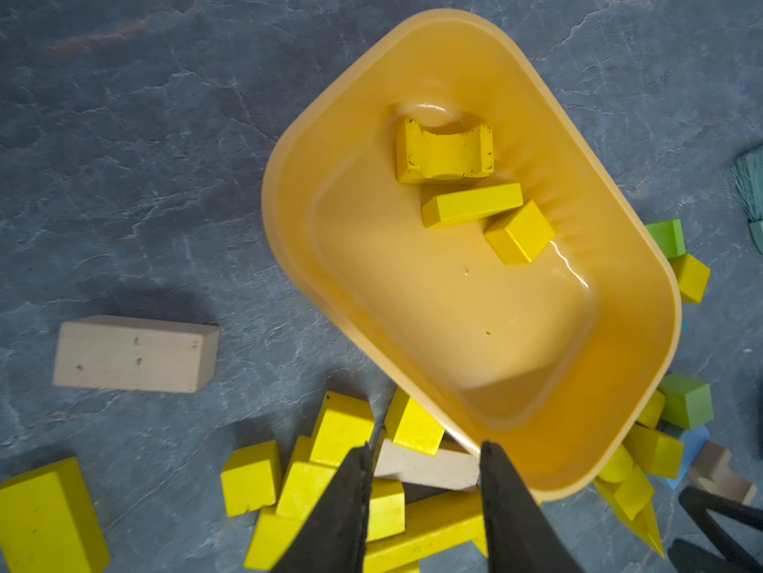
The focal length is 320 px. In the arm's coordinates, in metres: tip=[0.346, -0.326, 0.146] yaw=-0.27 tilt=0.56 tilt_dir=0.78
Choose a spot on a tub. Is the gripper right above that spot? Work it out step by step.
Tub: at (451, 316)
Going straight down, the gripper lands at: (362, 365)
Gap right in the image ≈ 0.064 m
Gap up in the image ≈ 0.029 m
Image right, in the arm's axes = (cos(yaw), sin(yaw)) = (cos(-0.27), sin(-0.27)) = (0.964, -0.267)
Image up, in the arm's axes = (-sin(yaw), cos(yaw)) = (0.267, 0.964)
Move = gap right * image right + gap up * image up = 0.064 * (0.964, -0.267) + 0.029 * (0.267, 0.964) = (0.069, 0.011) m
New position = tip + move = (0.346, -0.326) + (0.069, 0.011) = (0.415, -0.315) m
Distance to move = sqrt(0.069^2 + 0.011^2) = 0.070 m
Lined up (within 0.02 m)? 0.070 >= 0.02, so no
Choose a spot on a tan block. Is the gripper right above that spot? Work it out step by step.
Tan block: at (433, 473)
Going straight down, the gripper lands at: (362, 365)
Gap right in the image ≈ 0.046 m
Gap up in the image ≈ -0.069 m
Image right, in the arm's axes = (cos(yaw), sin(yaw)) = (cos(-0.27), sin(-0.27)) = (0.964, -0.267)
Image up, in the arm's axes = (-sin(yaw), cos(yaw)) = (0.267, 0.964)
Move = gap right * image right + gap up * image up = 0.046 * (0.964, -0.267) + (-0.069) * (0.267, 0.964) = (0.026, -0.079) m
New position = tip + move = (0.346, -0.326) + (0.026, -0.079) = (0.372, -0.405) m
Distance to move = sqrt(0.026^2 + (-0.079)^2) = 0.083 m
Lined up (within 0.02 m)? 0.083 >= 0.02, so no
